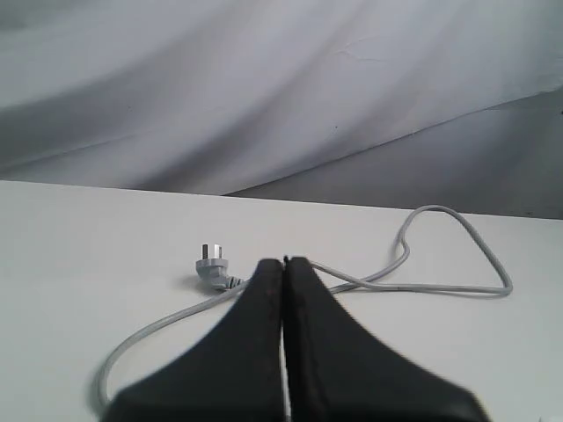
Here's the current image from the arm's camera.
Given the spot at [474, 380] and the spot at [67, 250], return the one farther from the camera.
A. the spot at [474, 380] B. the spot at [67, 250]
B
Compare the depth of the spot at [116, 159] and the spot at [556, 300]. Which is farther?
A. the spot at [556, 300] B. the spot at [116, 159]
B
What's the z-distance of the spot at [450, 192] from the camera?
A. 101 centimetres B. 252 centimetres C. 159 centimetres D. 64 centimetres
A
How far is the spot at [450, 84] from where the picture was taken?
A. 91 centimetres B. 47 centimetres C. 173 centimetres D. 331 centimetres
A
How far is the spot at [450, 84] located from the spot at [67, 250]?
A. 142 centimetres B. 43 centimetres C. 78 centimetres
C
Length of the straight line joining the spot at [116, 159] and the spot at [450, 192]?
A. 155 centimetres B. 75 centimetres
B
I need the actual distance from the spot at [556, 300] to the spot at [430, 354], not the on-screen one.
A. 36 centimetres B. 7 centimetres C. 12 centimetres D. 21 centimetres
D
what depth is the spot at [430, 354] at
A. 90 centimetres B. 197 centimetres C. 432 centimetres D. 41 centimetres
D
